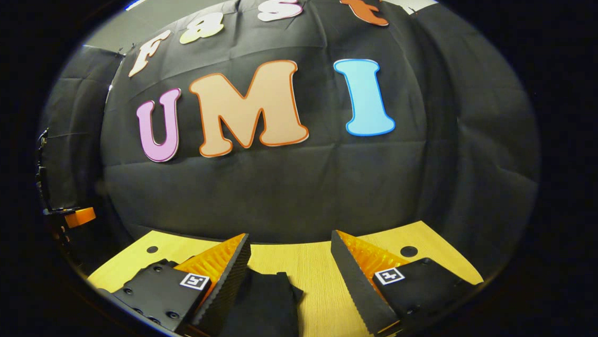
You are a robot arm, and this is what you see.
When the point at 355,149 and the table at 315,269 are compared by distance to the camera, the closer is the table at 315,269.
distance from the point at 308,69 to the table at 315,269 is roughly 66.2cm
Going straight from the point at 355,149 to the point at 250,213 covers 40.4cm.
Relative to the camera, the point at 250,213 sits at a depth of 54.3cm.
